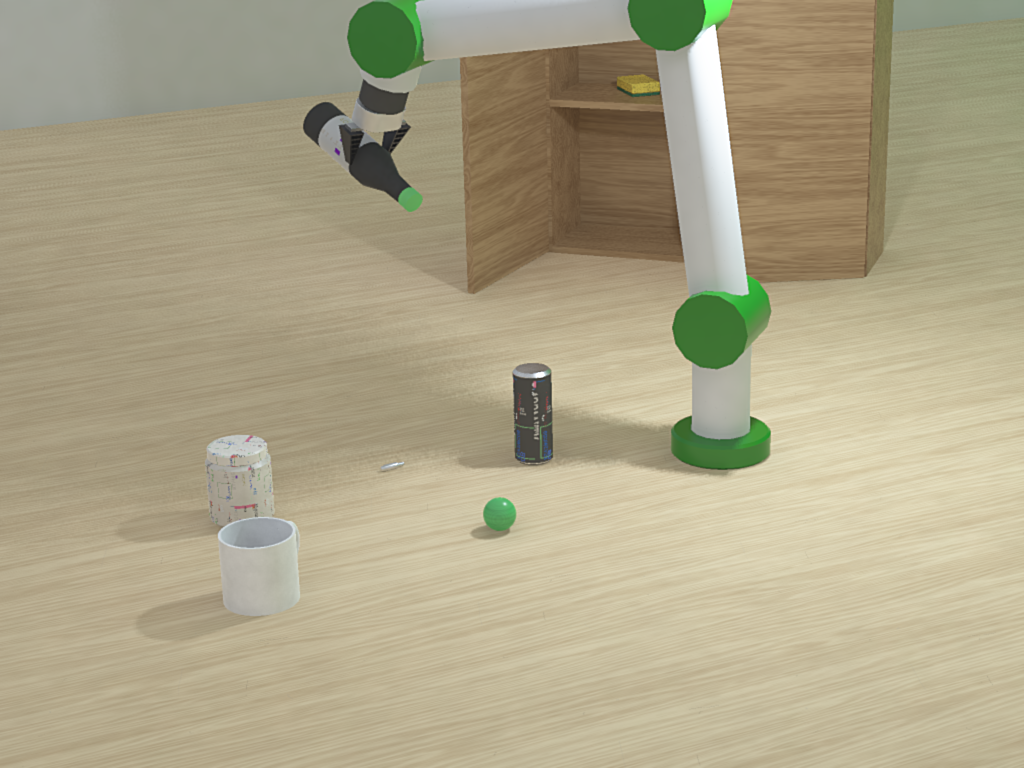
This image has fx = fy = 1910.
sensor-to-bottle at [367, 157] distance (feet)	9
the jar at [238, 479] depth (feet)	8
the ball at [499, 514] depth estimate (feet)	8
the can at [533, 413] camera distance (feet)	9
